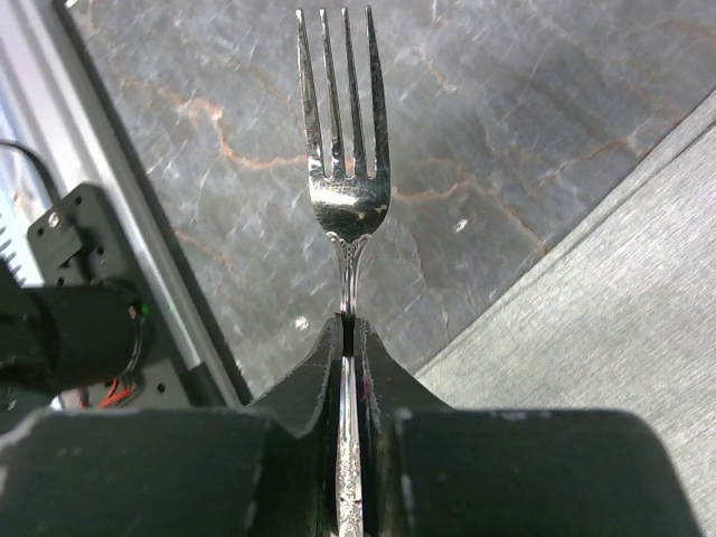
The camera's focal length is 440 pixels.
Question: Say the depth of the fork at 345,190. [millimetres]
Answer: 138 millimetres

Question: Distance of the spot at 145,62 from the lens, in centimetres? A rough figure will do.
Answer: 29 centimetres

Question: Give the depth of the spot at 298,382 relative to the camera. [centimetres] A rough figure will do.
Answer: 9 centimetres

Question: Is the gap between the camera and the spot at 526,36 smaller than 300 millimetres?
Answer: yes

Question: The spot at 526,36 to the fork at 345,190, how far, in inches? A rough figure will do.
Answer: 6 inches

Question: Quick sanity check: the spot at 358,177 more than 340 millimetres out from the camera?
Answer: no

